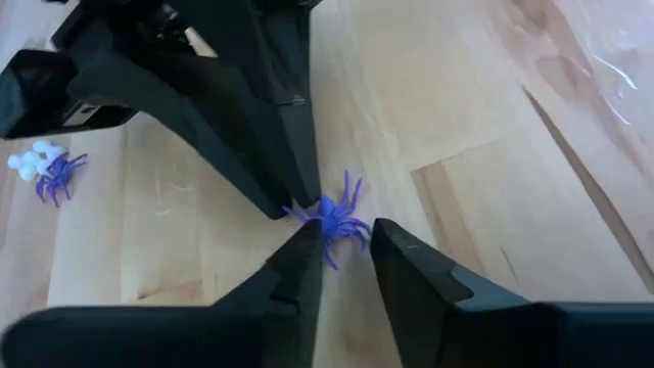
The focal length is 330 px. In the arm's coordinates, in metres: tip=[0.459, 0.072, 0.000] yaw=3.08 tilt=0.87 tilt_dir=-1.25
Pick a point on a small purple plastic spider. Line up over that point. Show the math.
Small purple plastic spider: pixel (332, 219)
Spot straight below the gripper: (359, 242)
Offset right in the picture ≈ -0.009 m
Offset up in the picture ≈ 0.008 m
Picture right, in the arm's axes = (cos(yaw), sin(yaw)) = (cos(3.08), sin(3.08)) = (-0.998, 0.062)
Picture up, in the arm's axes = (-sin(yaw), cos(yaw)) = (-0.062, -0.998)
Move = offset right · picture right + offset up · picture up = -0.009 · (-0.998, 0.062) + 0.008 · (-0.062, -0.998) = (0.008, -0.009) m
Target = tip + move = (0.459, 0.072) + (0.008, -0.009) = (0.467, 0.063) m
Distance to move = √(0.008² + (-0.009)²) = 0.012 m
Lined up before the move (within 0.02 m)? 0.012 < 0.02, so yes
